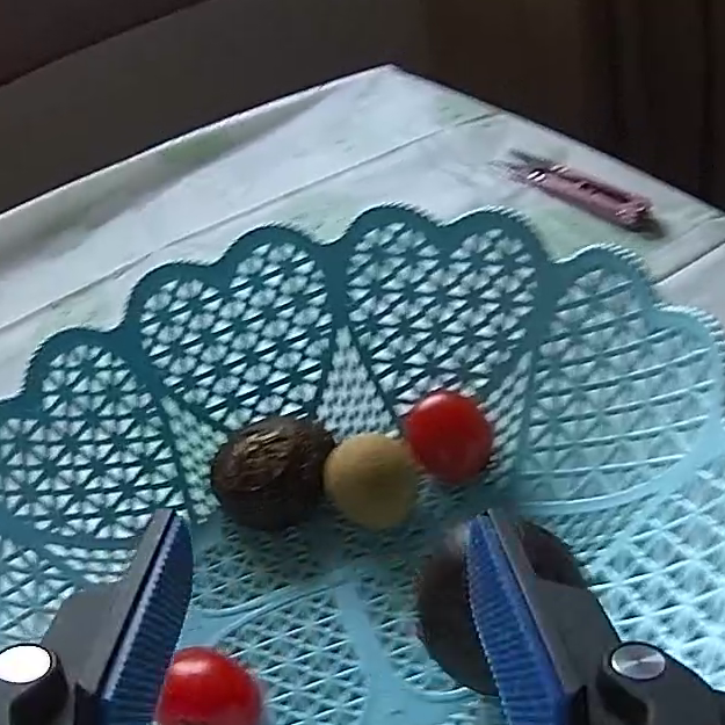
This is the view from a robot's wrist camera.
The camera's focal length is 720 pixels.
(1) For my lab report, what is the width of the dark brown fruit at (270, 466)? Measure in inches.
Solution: In reality, the dark brown fruit at (270, 466) is 1.3 in wide.
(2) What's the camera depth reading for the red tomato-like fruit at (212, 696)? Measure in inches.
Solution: From the lens, the red tomato-like fruit at (212, 696) is about 5.9 in away.
